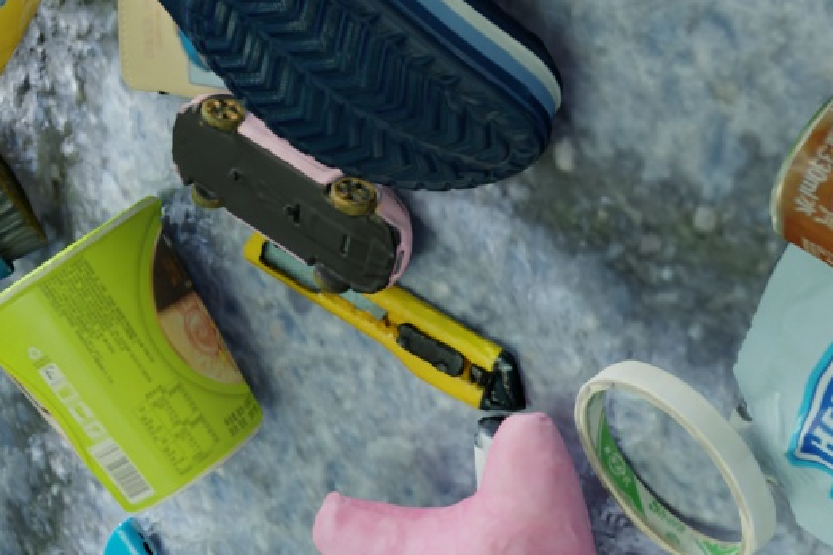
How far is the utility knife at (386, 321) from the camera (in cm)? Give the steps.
Edges: (250, 237), (527, 404)
Real span across the line of sight ~ 14.1 cm
Span in pixels = sqrt((527 - 250)**2 + (404 - 237)**2) = 323 px
Focal length ~ 1460 px
Depth = focal length * real span / span in pixels = 1460 * 14.1 / 323 = 63.7 cm
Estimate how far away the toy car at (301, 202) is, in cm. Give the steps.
Edges: (172, 125), (405, 265)
Real span across the line of sight ~ 11.7 cm
Span in pixels = sqrt((405 - 172)**2 + (265 - 125)**2) = 272 px
Depth = focal length * real span / span in pixels = 1460 * 11.7 / 272 = 62.8 cm
